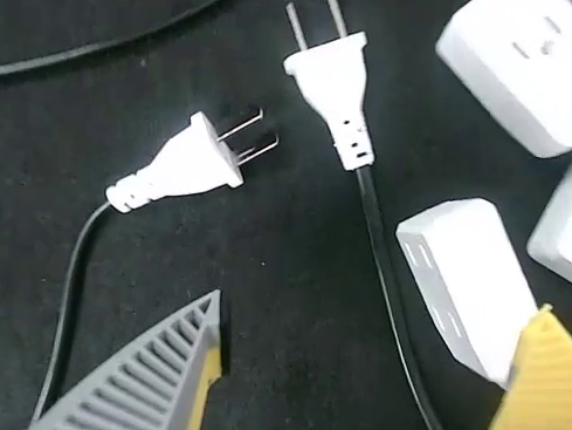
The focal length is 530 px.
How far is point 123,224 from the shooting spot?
165 mm

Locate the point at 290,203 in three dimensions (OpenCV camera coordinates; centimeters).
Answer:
(0.1, -0.4, 16.9)

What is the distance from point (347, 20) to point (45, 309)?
0.131 m

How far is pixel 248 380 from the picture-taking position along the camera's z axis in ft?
0.560

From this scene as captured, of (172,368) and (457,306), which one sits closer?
(172,368)

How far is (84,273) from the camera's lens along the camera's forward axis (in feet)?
0.540

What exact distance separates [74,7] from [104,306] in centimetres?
9.3

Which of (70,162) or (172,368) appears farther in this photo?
(70,162)

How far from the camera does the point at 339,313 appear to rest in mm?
172

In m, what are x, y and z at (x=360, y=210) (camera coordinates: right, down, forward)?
(0.024, -0.001, 0.172)

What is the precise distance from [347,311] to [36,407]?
10.4cm

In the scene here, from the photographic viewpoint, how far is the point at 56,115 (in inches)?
6.37

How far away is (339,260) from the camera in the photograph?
0.563 feet

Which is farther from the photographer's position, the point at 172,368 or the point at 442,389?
the point at 442,389

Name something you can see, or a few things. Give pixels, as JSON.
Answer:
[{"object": "black cord", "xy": [335, 81]}]

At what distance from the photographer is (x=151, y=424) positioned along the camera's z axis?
3.31 inches

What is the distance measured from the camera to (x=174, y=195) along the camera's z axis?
15.8cm

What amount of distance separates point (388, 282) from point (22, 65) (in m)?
0.132
